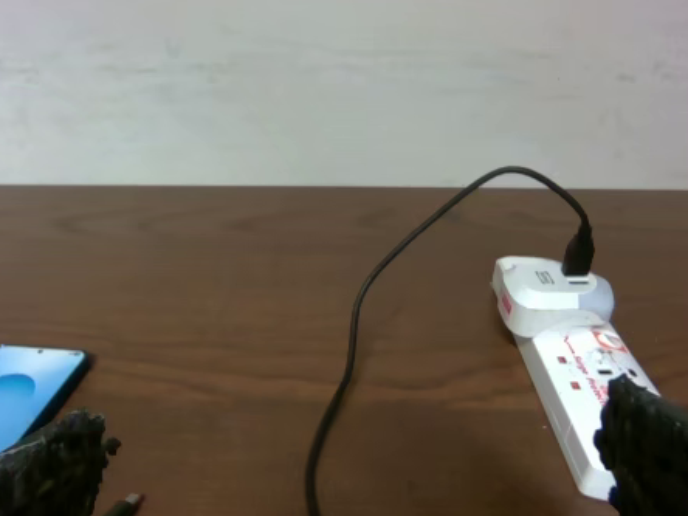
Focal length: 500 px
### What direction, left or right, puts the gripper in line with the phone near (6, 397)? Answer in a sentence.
To line up with the phone near (6, 397), the gripper must shift left.

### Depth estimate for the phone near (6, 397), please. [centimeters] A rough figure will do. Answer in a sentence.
In this image, the depth of the phone near (6, 397) is roughly 32cm.

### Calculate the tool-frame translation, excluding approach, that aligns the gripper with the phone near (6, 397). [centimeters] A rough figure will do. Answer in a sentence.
The in-plane displacement from the gripper axis to the phone near (6, 397) amounts to 21cm to the left and 14cm down.

